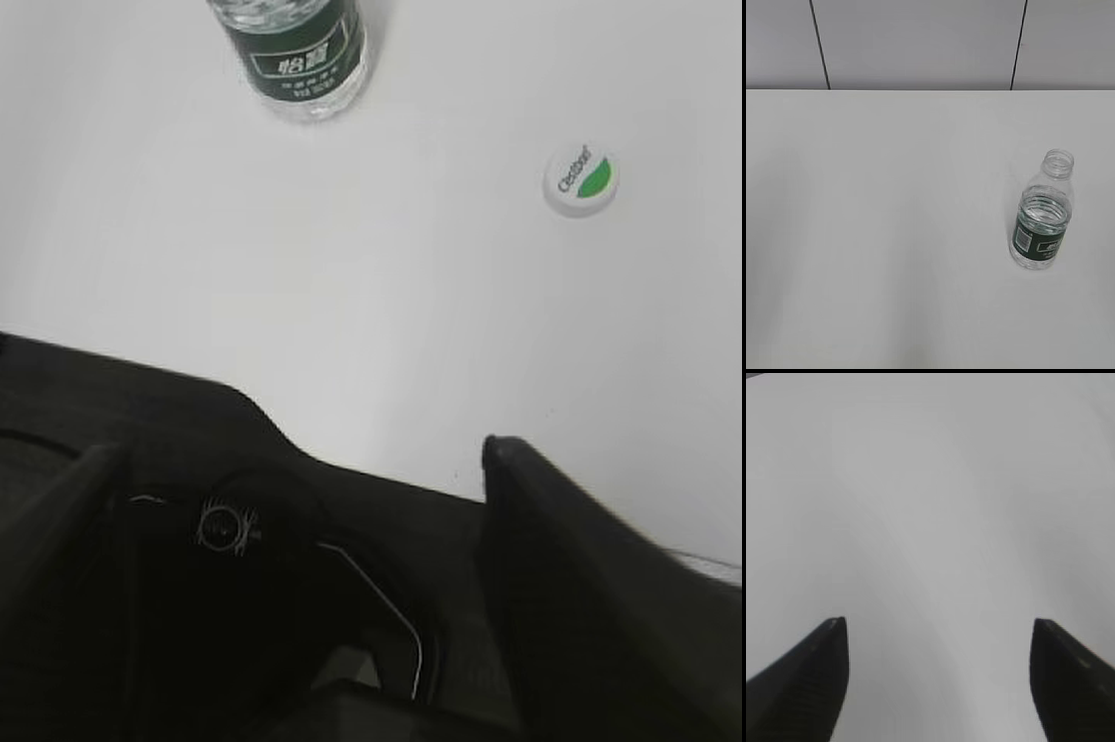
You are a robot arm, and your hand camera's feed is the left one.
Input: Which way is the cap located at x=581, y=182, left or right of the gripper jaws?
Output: right
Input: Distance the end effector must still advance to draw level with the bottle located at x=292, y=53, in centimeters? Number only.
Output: 23.1
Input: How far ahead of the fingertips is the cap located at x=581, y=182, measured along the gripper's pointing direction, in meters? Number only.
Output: 0.219
